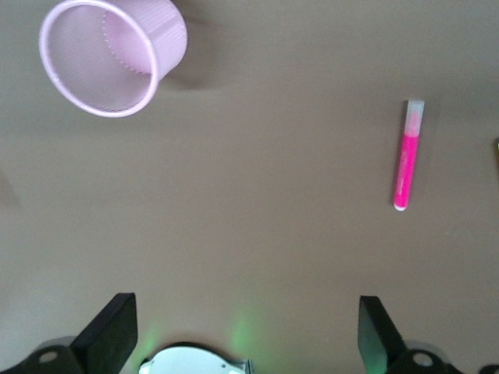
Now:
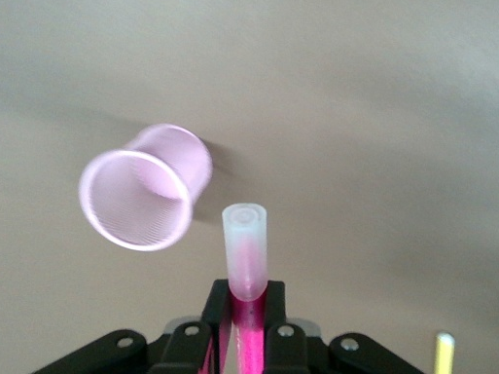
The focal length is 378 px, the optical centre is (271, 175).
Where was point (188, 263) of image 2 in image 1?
[202, 140]
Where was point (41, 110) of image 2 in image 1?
[1, 20]
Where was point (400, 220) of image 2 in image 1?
[412, 12]
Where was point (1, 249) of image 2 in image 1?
[36, 180]
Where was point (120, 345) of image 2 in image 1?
on the gripper
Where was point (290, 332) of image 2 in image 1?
on the gripper
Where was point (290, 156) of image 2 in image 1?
out of view
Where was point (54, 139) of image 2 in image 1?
[28, 49]
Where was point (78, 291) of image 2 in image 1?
[116, 201]
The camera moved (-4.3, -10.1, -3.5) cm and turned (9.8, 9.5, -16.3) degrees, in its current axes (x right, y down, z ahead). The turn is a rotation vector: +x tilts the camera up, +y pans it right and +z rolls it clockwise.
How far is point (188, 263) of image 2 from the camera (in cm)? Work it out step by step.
Match in image 1: (202, 140)
Lens distortion: small
Corrected for the turn = (202, 140) rotated by (-9.8, -9.5, 16.3) degrees = (140, 176)
Disparity in y = 176 - 263 = -87 px
Pixels from centre = 176 - 175 = 1 px
Depth = (focal length × move down - pixels from centre × move ahead) / disparity = (378 × (-10.1) - 1 × (-3.5)) / (-87) = (-3817.8 - (-3.5)) / (-87) = -3814.3 / (-87) = 43.8 cm
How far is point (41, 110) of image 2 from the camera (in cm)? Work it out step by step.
Match in image 1: (1, 20)
Lens distortion: small
Corrected for the turn = (1, 20) rotated by (-9.8, -9.5, 16.3) degrees = (-28, -5)
Disparity in y = -5 - 110 = -115 px
Pixels from centre = -5 - 175 = -180 px
Depth = (focal length × move down - pixels from centre × move ahead) / disparity = (378 × (-10.1) - (-180) × (-3.5)) / (-115) = (-3817.8 - 630) / (-115) = -4447.8 / (-115) = 38.7 cm
